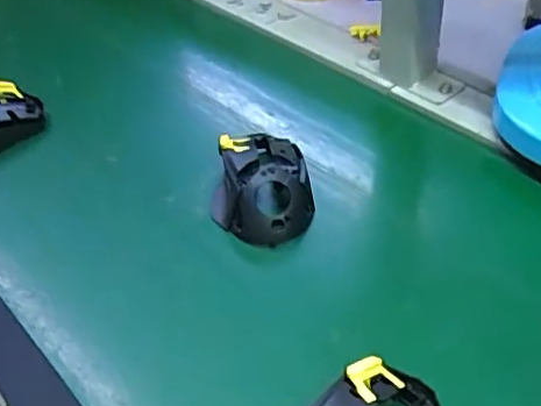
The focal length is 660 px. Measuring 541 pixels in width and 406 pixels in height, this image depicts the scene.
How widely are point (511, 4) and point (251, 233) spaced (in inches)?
17.37

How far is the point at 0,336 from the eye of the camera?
1.354ft

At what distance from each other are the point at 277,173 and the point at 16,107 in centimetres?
26.0

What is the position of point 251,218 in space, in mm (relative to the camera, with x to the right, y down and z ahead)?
(-13, 11, 471)

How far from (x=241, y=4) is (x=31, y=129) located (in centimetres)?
27.8

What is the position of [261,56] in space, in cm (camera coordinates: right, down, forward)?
(-0.9, -14.4, 67.4)

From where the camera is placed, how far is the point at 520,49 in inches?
22.43

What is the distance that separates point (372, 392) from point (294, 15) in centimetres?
47.5

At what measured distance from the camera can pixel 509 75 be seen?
0.543 m

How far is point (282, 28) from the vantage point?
71.6cm

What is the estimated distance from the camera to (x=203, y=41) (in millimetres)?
722

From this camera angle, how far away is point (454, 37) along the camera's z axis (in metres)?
0.744

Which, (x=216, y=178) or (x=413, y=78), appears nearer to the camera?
(x=216, y=178)

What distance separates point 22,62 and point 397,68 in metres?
0.698

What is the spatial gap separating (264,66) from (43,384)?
39.2 centimetres

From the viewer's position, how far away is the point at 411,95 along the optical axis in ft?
1.912

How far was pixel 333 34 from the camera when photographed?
26.86 inches

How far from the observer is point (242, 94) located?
0.636m

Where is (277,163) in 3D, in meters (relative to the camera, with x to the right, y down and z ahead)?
(0.005, -0.028, 0.489)
